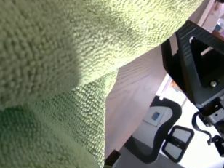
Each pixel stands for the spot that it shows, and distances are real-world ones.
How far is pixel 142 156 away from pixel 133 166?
1237mm

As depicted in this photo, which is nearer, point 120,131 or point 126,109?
point 126,109

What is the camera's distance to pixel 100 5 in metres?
0.109

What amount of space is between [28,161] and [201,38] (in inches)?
7.72

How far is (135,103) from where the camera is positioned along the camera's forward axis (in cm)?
49.6

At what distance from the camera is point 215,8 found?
3.683ft

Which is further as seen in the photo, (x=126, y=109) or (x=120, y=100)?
(x=126, y=109)

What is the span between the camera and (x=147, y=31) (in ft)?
0.452

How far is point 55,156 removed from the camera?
0.239 feet

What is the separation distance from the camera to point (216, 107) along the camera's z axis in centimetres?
24.2

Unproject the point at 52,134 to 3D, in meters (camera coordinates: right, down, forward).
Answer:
(-0.021, 0.018, 0.081)

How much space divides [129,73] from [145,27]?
0.161m

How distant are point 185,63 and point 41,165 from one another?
18.5cm

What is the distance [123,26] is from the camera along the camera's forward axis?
12.2 cm

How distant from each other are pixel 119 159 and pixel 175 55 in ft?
1.154

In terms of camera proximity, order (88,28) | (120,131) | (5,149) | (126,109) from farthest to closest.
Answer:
(120,131)
(126,109)
(88,28)
(5,149)

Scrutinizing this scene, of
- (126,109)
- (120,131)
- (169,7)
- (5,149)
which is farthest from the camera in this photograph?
(120,131)

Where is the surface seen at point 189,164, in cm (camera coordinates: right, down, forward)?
(86.4, 90.9, 268.4)

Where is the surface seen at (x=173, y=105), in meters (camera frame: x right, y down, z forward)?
(0.462, 0.168, 1.832)

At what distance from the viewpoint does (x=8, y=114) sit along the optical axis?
2.87 inches

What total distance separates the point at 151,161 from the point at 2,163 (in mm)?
1844

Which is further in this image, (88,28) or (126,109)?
(126,109)

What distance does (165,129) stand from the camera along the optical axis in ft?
5.966
